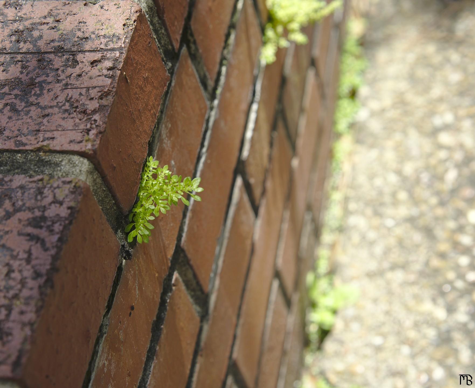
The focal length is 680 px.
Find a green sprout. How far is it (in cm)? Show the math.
Location: (158, 198)
Opposite edges: (127, 239), (176, 175)
Size in pixels = √((176 − 127)² + (239 − 175)²) = 81 px
Actual size ≈ 3.8 cm
Distance = focal length × actual size ÷ size in pixels = 680 × 3.8 ÷ 81 = 31.9 cm
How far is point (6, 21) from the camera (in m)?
0.30
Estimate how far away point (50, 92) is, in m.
0.29
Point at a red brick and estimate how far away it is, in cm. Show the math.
Location: (263, 260)
Opposite edges: (246, 382), (280, 128)
Size in pixels = √((280 − 246)² + (382 − 128)²) = 256 px
Actual size ≈ 18.3 cm
Distance = focal length × actual size ÷ size in pixels = 680 × 18.3 ÷ 256 = 48.6 cm
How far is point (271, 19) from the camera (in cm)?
48.2
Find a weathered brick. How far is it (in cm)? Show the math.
Location: (162, 239)
Opposite edges: (124, 384), (186, 51)
Size in pixels = √((186 − 124)² + (384 − 51)²) = 339 px
Actual size ≈ 16.3 cm
Distance = focal length × actual size ÷ size in pixels = 680 × 16.3 ÷ 339 = 32.7 cm
